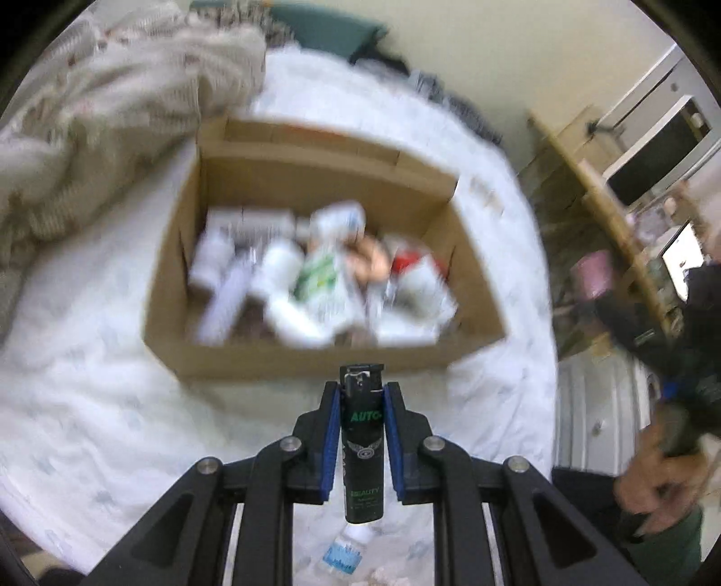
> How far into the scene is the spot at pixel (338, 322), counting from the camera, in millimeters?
The camera is 221 mm from the spot at pixel (338, 322).
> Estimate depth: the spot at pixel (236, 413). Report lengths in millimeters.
About 207 mm from the camera.
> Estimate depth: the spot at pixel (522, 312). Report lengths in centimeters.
41.1 cm.
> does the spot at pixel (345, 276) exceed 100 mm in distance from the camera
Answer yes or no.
yes
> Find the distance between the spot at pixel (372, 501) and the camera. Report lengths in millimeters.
Somewhere near 109 mm.
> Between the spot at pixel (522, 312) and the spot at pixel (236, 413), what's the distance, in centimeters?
It comes to 43.5 cm.
